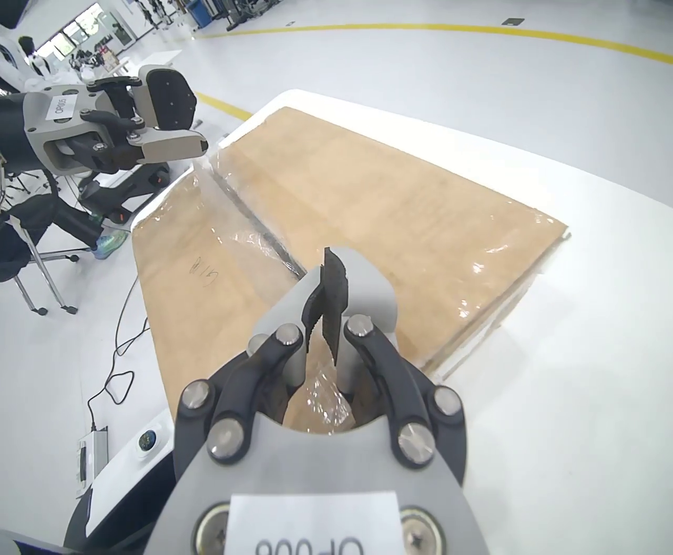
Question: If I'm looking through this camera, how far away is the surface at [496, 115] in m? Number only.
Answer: 1.17

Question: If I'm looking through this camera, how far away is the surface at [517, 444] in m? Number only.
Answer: 0.20

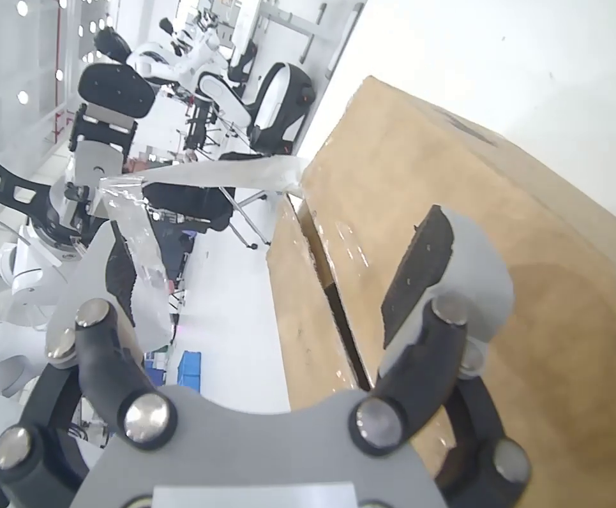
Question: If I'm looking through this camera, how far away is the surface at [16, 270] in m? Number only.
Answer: 0.29

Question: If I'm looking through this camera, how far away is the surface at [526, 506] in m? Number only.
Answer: 0.11

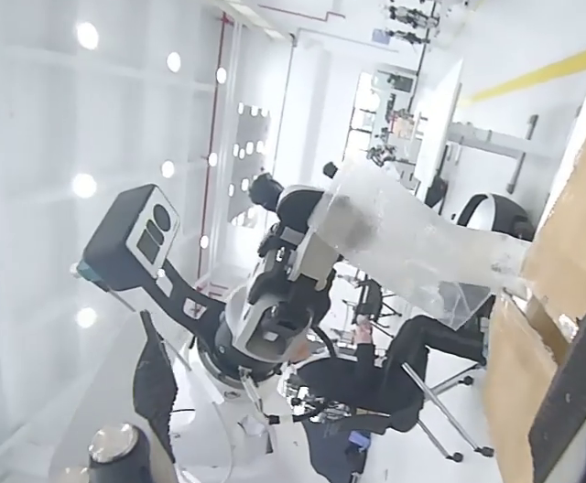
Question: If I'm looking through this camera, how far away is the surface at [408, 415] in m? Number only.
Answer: 2.09

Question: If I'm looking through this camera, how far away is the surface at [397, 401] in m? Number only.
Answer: 2.06

